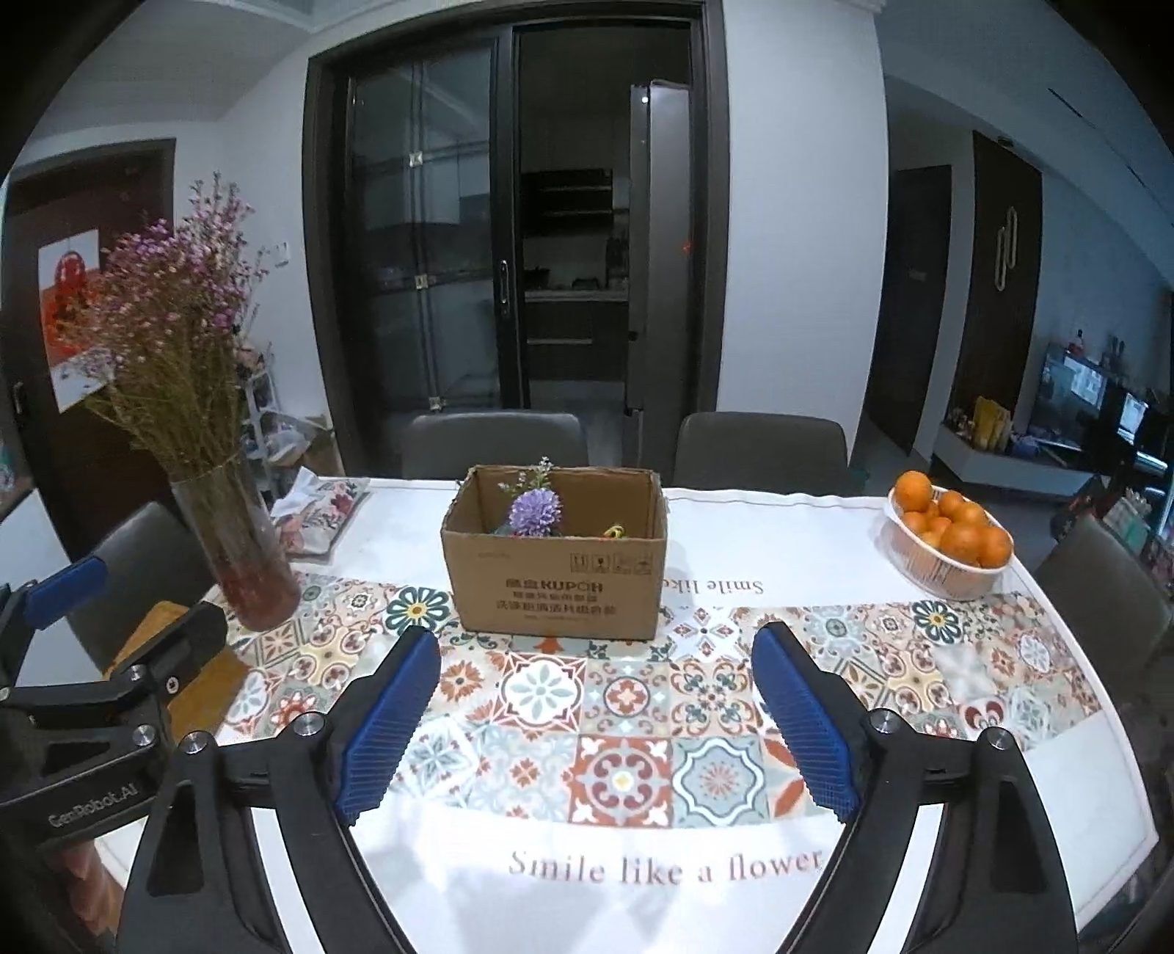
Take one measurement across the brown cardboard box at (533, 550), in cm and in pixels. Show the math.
Real span ~ 22.7 cm
Opposite edges: (443, 548), (665, 555)
Span in pixels = sqrt((665 - 443)**2 + (555 - 548)**2) = 222 px
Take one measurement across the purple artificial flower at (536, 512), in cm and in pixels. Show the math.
Real span ~ 5.8 cm
Opposite edges: (509, 512), (560, 512)
Span in pixels = 560 - 509 = 51 px
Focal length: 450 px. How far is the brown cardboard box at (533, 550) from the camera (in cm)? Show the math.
Distance = focal length * real span / span in pixels = 450 * 22.7 / 222 = 46.0 cm
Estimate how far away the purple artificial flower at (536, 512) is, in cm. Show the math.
Distance = focal length * real span / span in pixels = 450 * 5.8 / 51 = 51.2 cm
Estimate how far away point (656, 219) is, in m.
1.424
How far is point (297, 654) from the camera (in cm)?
47.1
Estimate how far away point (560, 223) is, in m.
3.067
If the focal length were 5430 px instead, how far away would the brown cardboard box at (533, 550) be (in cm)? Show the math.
Distance = focal length * real span / span in pixels = 5430 * 22.7 / 222 = 555.2 cm
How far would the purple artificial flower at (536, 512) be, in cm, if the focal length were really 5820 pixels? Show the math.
Distance = focal length * real span / span in pixels = 5820 * 5.8 / 51 = 661.9 cm
